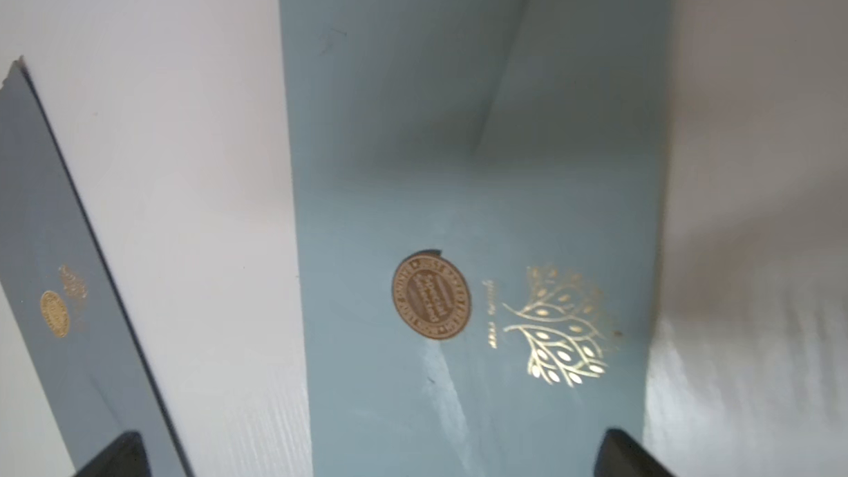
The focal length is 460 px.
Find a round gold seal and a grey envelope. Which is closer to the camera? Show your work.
Round gold seal: at (431, 296), depth ≈ 14.7 cm
Grey envelope: at (12, 172), depth ≈ 25.4 cm
Depths: 14.7 < 25.4
Answer: round gold seal
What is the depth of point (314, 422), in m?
0.181
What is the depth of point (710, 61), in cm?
10.4
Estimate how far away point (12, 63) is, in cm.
23.1
